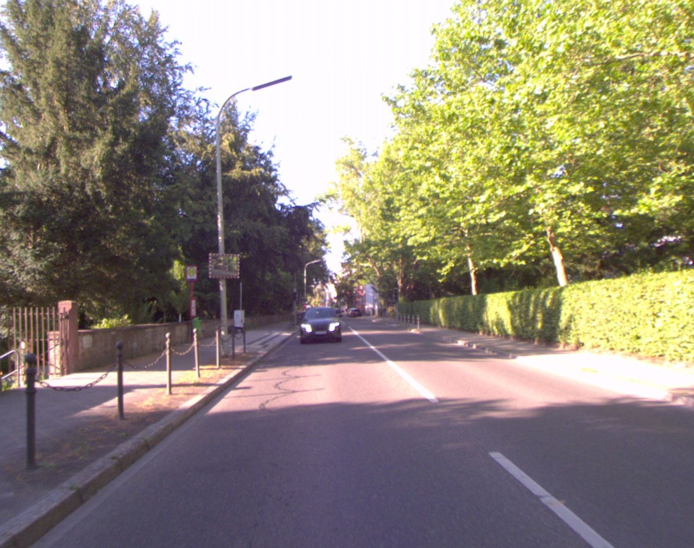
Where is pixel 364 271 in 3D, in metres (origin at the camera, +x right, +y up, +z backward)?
(2.29, 0.11, -74.20)

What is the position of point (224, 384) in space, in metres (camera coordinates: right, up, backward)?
(-2.62, -2.35, -10.17)

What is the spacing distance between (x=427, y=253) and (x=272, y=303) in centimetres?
1930

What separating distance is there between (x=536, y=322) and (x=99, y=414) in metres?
14.8

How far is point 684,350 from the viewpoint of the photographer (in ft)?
34.5

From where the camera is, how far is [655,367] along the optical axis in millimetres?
11389

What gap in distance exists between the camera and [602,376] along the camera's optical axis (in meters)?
10.5

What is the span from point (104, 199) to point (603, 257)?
3730cm

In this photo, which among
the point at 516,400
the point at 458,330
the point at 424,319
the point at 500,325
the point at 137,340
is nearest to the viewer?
the point at 516,400

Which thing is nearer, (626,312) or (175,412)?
(175,412)

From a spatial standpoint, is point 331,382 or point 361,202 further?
point 361,202

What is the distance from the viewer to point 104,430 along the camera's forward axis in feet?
20.4

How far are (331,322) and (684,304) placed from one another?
14188 millimetres

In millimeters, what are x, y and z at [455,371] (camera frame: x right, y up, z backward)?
(2611, -2409, -12157)

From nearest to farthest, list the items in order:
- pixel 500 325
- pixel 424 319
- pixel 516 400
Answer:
1. pixel 516 400
2. pixel 500 325
3. pixel 424 319

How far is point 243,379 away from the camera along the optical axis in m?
11.7

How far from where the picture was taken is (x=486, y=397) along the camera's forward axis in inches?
339

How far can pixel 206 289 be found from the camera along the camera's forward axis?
105 ft

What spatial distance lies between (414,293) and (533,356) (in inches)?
1886

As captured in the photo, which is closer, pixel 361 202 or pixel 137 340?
pixel 137 340

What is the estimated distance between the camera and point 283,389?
1008 cm

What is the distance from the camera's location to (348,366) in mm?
13343

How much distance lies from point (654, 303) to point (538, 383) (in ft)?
11.1
